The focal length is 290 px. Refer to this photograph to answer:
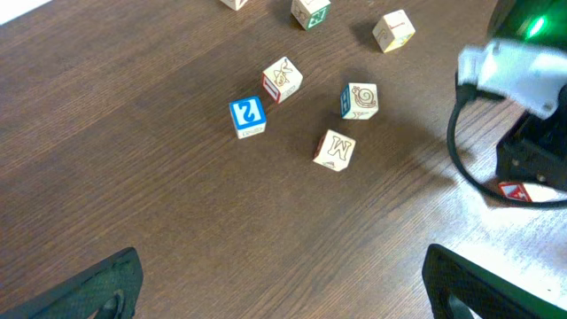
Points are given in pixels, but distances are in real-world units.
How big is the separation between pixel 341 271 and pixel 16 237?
0.309m

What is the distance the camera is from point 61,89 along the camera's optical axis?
0.970 feet

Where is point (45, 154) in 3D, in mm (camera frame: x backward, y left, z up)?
(-281, 235, 5)

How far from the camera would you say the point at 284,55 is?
1.095 ft

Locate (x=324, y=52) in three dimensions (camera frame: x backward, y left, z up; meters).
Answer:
(-0.340, -0.048, 0.127)

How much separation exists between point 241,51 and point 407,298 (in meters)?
0.320

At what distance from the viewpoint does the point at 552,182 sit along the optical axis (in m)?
0.224

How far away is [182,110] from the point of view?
12.05 inches

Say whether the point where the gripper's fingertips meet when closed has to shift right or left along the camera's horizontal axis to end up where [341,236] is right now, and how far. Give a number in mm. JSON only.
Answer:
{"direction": "right", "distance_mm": 61}

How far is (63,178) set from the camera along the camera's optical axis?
10.94 inches

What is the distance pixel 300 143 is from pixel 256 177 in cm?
6.1

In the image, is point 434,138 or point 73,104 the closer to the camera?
point 73,104

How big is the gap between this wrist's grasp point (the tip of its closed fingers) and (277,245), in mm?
200

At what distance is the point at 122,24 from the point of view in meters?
0.319

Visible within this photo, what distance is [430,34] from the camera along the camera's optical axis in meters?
0.364

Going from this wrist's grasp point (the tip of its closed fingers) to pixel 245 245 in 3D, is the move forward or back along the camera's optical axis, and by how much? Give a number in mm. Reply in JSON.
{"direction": "forward", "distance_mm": 190}

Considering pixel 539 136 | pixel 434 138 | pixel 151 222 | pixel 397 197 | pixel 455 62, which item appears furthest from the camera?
pixel 455 62

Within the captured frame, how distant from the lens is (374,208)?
0.308 meters

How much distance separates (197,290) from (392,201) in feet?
0.717

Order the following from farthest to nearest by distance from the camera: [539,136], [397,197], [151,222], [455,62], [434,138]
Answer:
[455,62], [434,138], [397,197], [151,222], [539,136]

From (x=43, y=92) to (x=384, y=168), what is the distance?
0.369 m

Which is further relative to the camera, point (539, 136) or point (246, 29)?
point (246, 29)

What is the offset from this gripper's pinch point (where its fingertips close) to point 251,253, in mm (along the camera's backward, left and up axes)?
(-189, 32, -59)

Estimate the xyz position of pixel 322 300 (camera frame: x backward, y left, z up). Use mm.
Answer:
(-283, -38, -139)

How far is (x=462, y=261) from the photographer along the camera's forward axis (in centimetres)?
7.9

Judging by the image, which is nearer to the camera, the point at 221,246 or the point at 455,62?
the point at 221,246

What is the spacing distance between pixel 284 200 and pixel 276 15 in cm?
22.0
